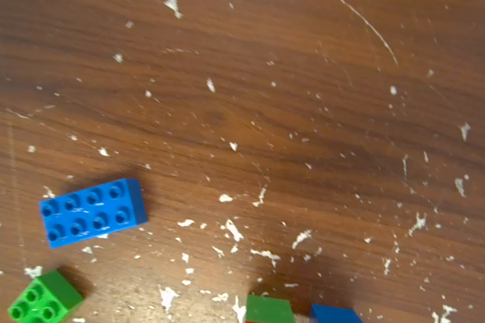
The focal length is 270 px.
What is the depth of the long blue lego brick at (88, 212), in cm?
18.0
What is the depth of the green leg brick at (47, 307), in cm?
18.4
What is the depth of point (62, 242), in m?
0.19
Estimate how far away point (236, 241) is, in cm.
20.2
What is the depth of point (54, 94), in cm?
20.6
